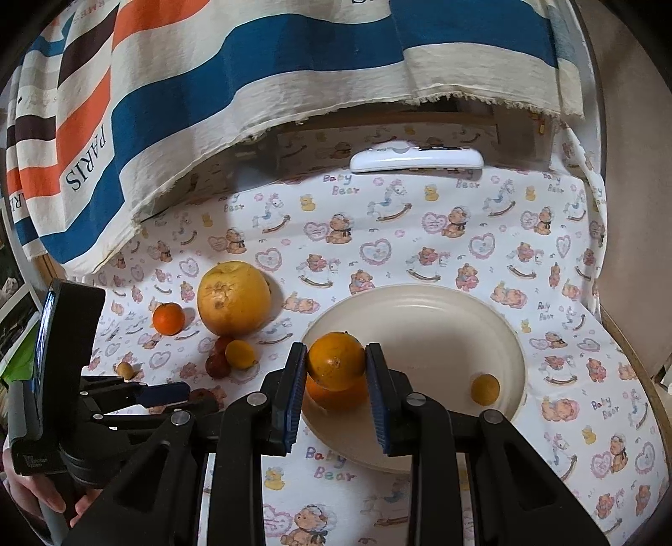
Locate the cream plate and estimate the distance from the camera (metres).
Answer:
(440, 311), 0.248 metres

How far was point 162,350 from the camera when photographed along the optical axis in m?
0.28

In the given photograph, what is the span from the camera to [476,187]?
0.23 m

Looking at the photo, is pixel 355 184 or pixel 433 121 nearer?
pixel 355 184

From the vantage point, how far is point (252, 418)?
6.9 centimetres

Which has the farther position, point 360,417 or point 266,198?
point 266,198

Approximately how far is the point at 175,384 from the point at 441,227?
0.31 meters

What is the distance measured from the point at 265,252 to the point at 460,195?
23.8cm

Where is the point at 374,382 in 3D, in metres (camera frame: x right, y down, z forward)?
(0.015, 0.038, 0.094)

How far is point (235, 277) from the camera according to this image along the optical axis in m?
0.26

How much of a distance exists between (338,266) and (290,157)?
0.18 meters

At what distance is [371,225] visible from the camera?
0.28 m

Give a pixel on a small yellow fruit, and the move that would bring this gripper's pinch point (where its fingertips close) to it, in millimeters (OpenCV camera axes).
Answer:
[485,389], offset (110, 42, 28)

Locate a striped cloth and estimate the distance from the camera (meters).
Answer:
(210,105), 0.195 meters

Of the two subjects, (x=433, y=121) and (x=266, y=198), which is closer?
(x=266, y=198)

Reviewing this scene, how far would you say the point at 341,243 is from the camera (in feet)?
0.96

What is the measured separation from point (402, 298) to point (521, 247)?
0.552ft

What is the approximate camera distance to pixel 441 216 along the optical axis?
260 millimetres

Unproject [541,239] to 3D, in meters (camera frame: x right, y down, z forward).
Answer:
(0.260, -0.056, 0.246)

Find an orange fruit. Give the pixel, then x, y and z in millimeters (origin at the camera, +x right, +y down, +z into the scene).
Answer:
[336,360], at (0, 34, 110)

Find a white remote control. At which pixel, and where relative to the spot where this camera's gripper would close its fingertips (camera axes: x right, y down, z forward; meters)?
[416,160], offset (0.078, -0.157, 0.096)

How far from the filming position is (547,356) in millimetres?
195
